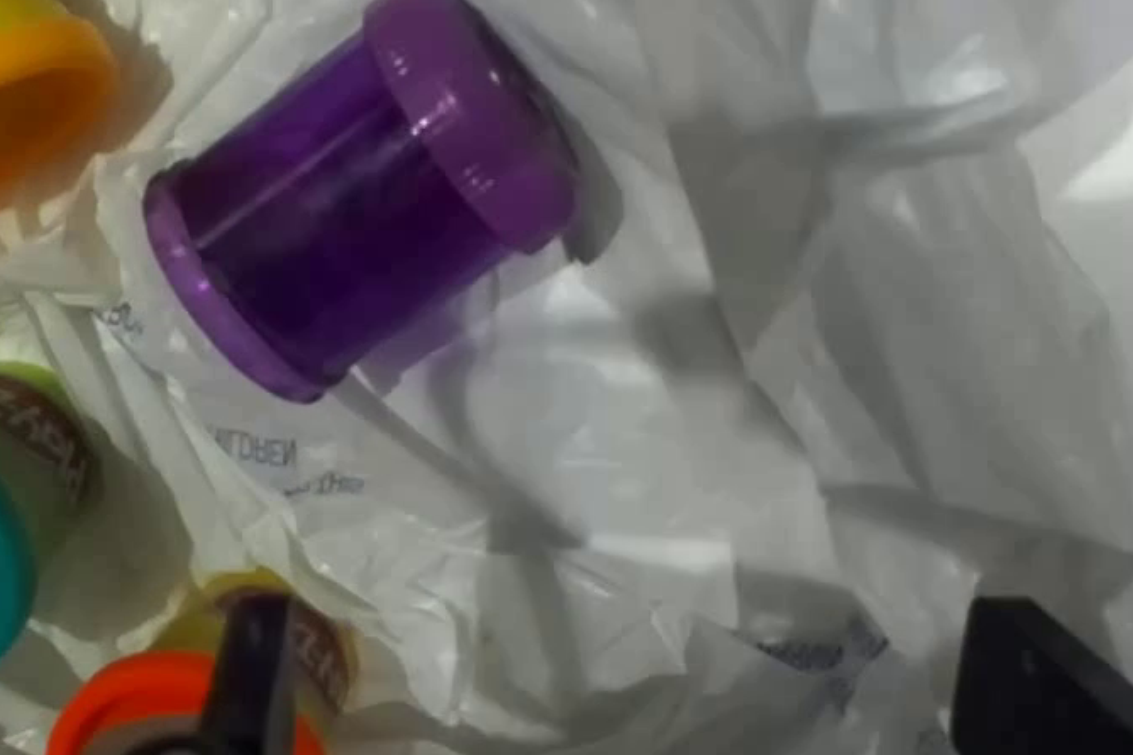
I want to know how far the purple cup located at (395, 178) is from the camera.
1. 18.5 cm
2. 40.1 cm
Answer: 1
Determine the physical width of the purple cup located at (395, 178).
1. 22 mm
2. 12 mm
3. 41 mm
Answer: 3
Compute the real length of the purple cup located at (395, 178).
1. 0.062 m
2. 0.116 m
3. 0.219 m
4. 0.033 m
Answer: 1
